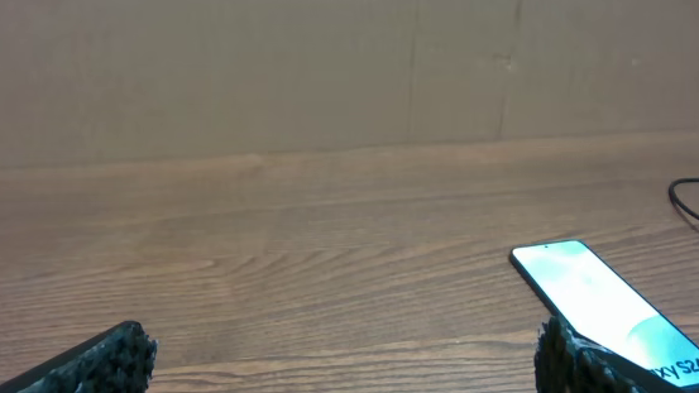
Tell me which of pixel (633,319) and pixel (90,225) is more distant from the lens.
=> pixel (90,225)
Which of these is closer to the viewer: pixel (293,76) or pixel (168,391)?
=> pixel (168,391)
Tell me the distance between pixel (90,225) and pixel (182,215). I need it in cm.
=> 9.9
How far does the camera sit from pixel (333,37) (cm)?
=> 55.2
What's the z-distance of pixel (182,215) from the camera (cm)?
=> 46.5
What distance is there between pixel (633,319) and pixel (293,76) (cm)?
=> 47.1
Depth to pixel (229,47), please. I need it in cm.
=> 54.4
